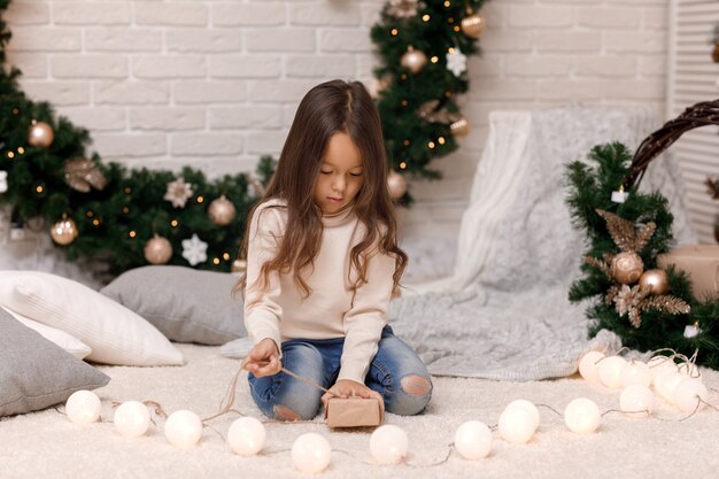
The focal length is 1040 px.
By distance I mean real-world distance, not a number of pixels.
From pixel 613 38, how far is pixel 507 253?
1159 millimetres

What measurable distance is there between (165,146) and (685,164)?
1.87m

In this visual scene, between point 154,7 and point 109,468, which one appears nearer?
point 109,468

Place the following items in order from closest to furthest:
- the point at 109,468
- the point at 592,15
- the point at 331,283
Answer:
the point at 109,468 < the point at 331,283 < the point at 592,15

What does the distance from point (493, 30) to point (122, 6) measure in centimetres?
127

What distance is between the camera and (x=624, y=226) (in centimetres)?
240

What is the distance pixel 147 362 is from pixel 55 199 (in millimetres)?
881

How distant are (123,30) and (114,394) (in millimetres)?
1513

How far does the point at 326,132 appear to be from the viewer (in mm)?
1883

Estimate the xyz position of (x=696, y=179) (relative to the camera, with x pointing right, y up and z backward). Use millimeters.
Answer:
(1212, 215, -3734)

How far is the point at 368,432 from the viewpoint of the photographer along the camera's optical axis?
1860mm

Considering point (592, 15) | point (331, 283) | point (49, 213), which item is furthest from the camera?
point (592, 15)

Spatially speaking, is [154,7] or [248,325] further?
[154,7]

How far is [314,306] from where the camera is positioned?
2.01 meters

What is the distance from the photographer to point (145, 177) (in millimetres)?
3209

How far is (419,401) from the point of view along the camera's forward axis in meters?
1.94

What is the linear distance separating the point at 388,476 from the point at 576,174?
3.68 ft

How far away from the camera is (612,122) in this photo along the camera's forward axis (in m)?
3.11

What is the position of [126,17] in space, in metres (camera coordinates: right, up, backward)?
(-0.73, 0.70, -3.26)

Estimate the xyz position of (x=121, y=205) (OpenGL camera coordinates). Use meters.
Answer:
(-0.72, 0.10, -3.12)

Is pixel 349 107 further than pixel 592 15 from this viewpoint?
No

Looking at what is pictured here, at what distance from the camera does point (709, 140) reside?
3641mm

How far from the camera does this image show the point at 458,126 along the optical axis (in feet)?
11.1
